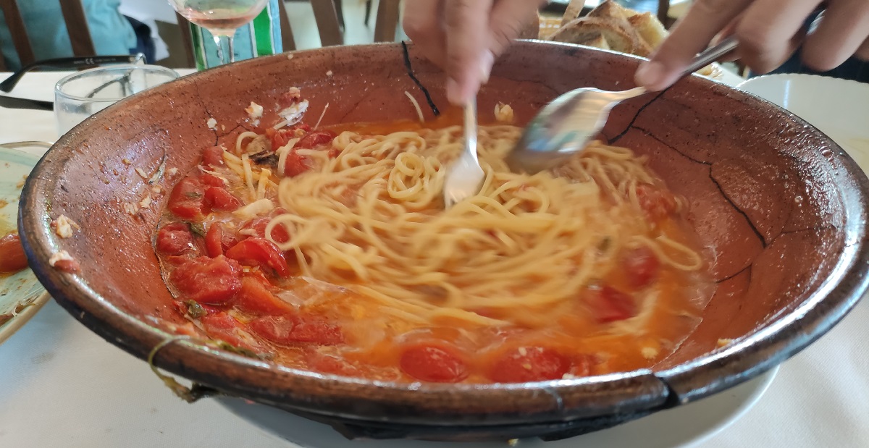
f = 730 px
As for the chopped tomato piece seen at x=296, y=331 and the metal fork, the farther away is the metal fork.
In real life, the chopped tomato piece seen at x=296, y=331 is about 0.04 meters long.
